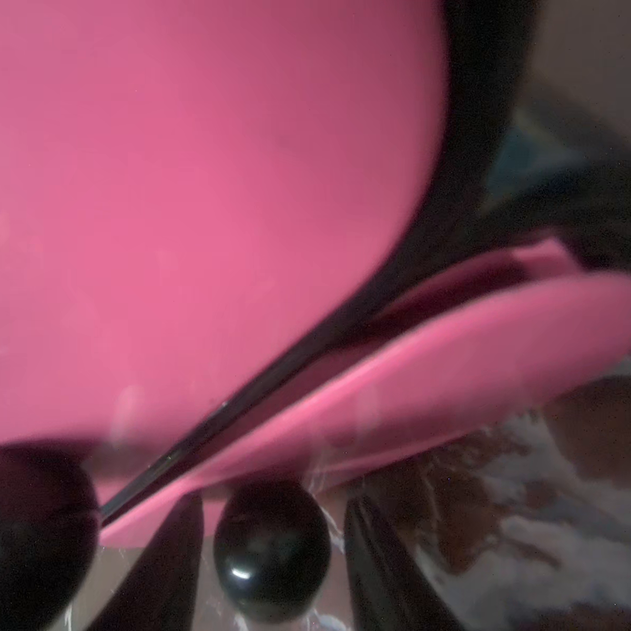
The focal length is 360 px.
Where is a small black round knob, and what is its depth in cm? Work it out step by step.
Position in the image: (270, 546)
Opposite edges: (214, 554), (330, 549)
Size in pixels = sqrt((330 - 214)^2 + (554 - 549)^2) = 116 px
Actual size: about 2.7 cm
Distance from the camera = focal length * actual size / size in pixels = 360 * 2.7 / 116 = 8.4 cm
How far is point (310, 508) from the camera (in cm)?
8.5
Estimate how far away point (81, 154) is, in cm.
3.9
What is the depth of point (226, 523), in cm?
8.3
